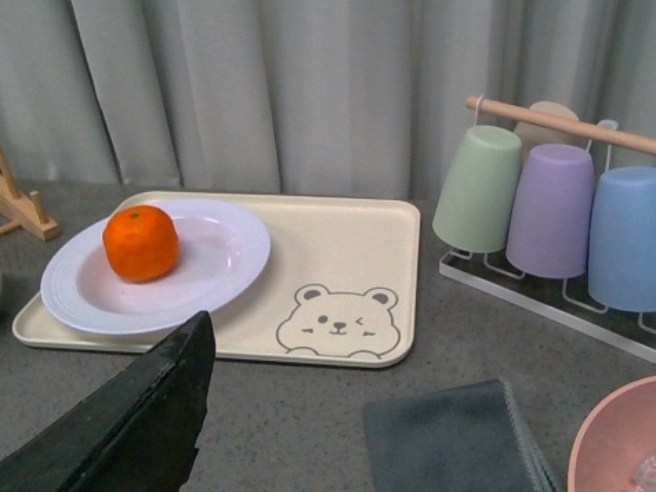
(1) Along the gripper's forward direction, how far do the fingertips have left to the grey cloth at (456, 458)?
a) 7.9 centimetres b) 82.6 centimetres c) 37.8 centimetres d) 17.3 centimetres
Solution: d)
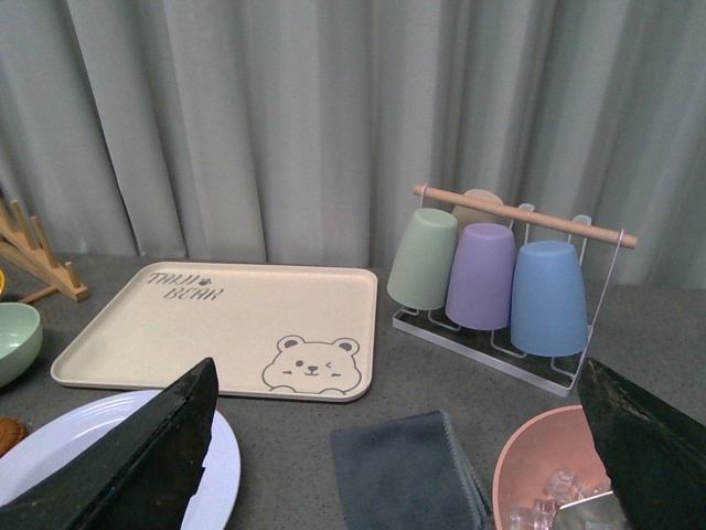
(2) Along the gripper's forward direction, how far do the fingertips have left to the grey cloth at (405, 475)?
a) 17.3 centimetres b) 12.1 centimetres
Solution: a)
